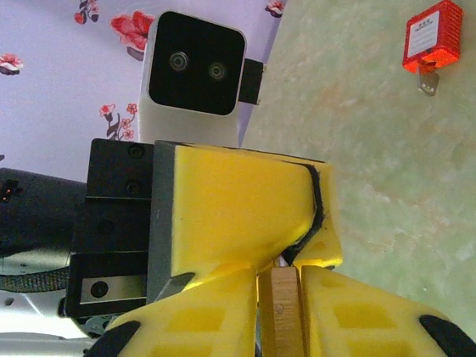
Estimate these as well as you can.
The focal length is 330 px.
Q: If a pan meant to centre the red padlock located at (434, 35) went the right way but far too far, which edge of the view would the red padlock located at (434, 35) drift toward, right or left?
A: left
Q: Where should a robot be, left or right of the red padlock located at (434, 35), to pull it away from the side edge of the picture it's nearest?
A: left
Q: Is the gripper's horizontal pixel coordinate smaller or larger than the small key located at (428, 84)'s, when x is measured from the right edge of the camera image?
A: larger
